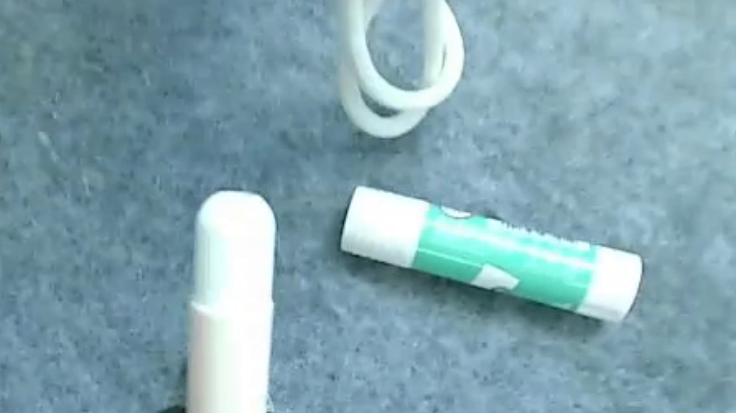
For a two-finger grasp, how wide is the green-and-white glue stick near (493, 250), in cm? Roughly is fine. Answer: Around 2 cm across.
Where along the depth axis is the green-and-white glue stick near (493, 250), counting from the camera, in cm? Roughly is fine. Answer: Estimated at 21 cm.
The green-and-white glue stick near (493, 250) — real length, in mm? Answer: I'd say 83 mm.
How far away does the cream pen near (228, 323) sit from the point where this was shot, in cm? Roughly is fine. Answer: Its depth is about 11 cm.
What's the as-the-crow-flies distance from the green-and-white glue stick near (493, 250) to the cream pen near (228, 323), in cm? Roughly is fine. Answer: About 13 cm apart.
